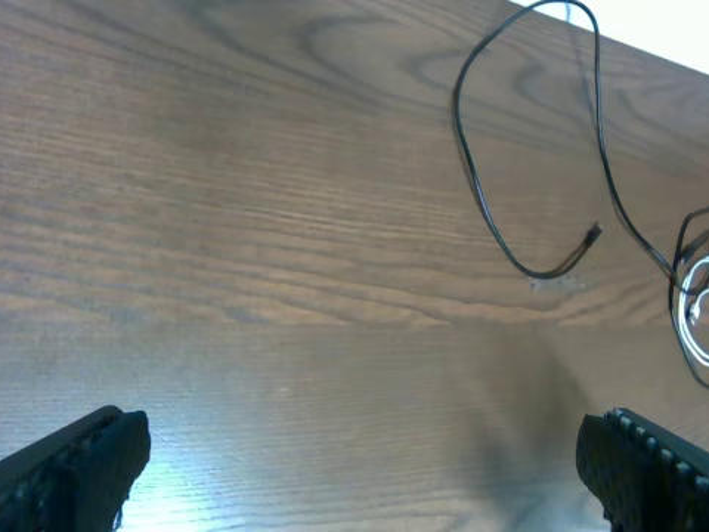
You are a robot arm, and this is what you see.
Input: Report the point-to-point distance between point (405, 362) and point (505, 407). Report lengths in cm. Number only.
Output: 12.7
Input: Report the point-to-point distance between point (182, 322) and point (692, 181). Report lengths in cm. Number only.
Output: 66.3
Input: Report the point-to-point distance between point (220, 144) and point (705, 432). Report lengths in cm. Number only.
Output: 68.1
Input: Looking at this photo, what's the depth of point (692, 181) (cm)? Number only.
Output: 63.2
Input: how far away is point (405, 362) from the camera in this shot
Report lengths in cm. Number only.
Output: 43.9
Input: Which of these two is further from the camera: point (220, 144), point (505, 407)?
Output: point (505, 407)
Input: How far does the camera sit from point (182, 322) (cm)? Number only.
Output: 36.6
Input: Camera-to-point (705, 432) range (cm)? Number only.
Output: 60.6
